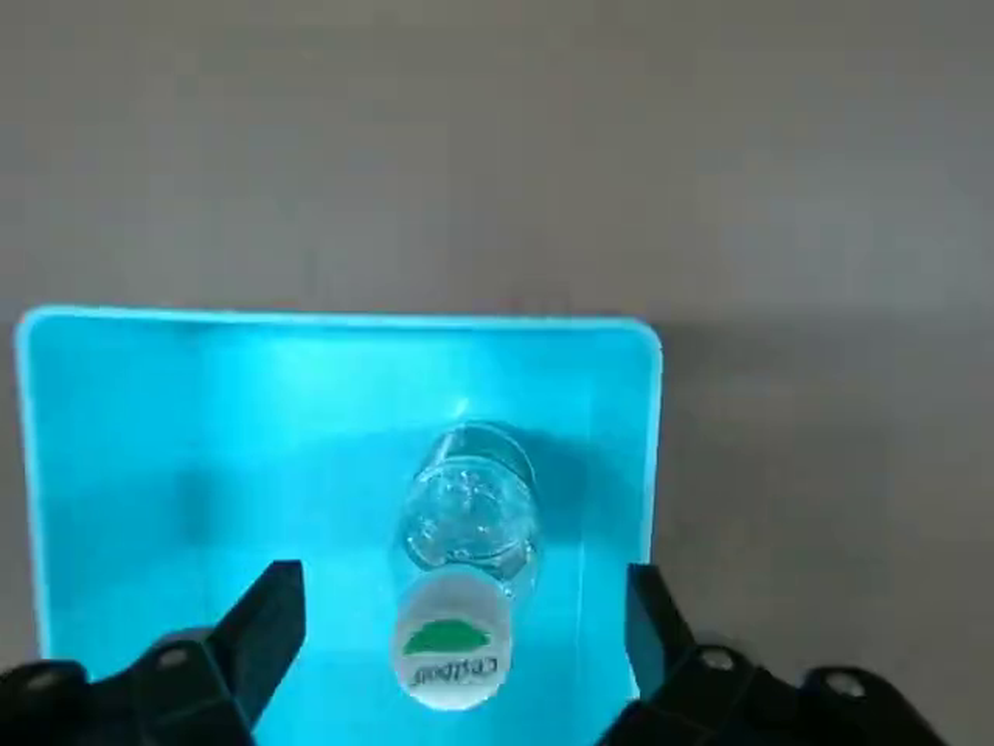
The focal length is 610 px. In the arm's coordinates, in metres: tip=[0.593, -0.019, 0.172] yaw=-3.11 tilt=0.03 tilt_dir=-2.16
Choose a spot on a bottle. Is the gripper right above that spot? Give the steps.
Bottle: at (466, 521)
Where the gripper would land: (467, 576)
Gap right in the picture: about -0.003 m
Gap up in the picture: about -0.002 m
Picture right, in the arm's axes = (cos(yaw), sin(yaw)) = (cos(-3.11), sin(-3.11)) = (-1.000, -0.032)
Picture up, in the arm's axes = (-sin(yaw), cos(yaw)) = (0.032, -1.000)
Move = gap right * picture right + gap up * picture up = -0.003 * (-1.000, -0.032) + (-0.002) * (0.032, -1.000) = (0.003, 0.002) m
New position = tip + move = (0.593, -0.019) + (0.003, 0.002) = (0.596, -0.017) m
Length of the move = sqrt(0.003^2 + 0.002^2) = 0.004 m
Lined up (within 0.02 m)? 0.004 < 0.02, so yes
